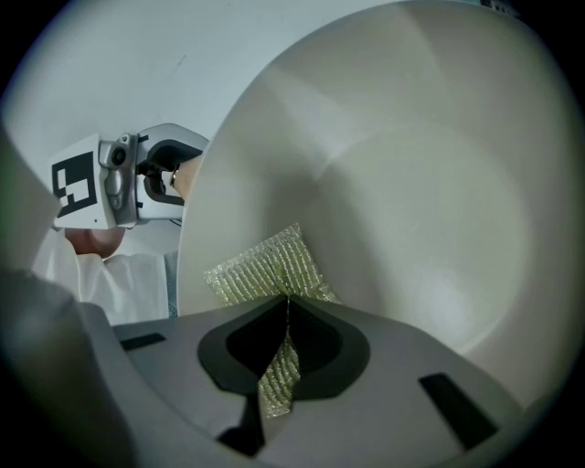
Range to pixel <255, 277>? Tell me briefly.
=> It's 0.116 m away.
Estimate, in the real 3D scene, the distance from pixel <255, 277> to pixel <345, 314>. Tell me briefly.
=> It's about 0.078 m.
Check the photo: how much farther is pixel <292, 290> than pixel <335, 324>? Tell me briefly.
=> 0.050 m, approximately.
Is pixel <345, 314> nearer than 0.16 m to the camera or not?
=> yes
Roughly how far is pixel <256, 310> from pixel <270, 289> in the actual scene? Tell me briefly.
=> It's about 0.032 m.
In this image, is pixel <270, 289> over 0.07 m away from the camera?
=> yes
